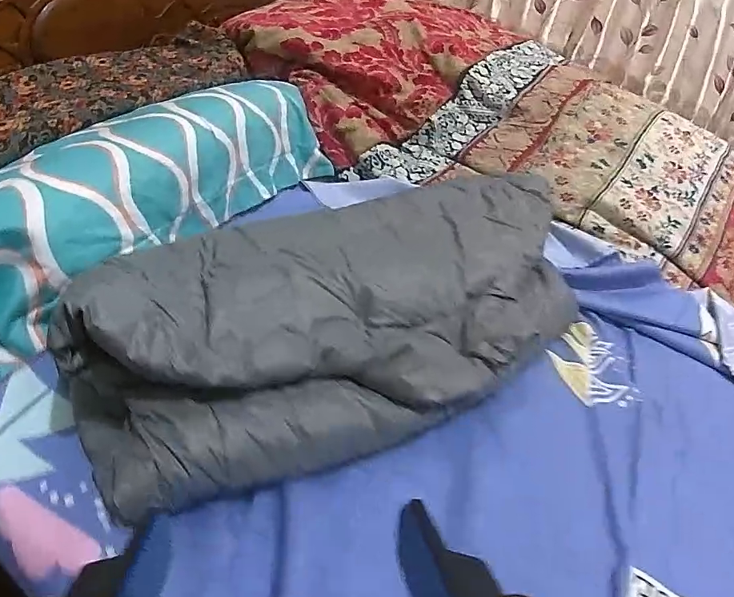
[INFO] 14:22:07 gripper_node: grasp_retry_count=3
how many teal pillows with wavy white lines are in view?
There is one teal pillow with wavy white lines.
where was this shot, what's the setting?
on a bed
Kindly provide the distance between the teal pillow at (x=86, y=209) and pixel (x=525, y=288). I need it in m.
Roughly 0.387 meters.
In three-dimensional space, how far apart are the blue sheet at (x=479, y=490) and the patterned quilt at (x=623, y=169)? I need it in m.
Roughly 0.557 meters.
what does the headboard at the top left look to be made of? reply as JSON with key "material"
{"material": "wood"}
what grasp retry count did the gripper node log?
The gripper node logged a grasp retry count of 3.
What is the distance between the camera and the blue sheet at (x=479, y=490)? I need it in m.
Estimated at 0.315 meters.
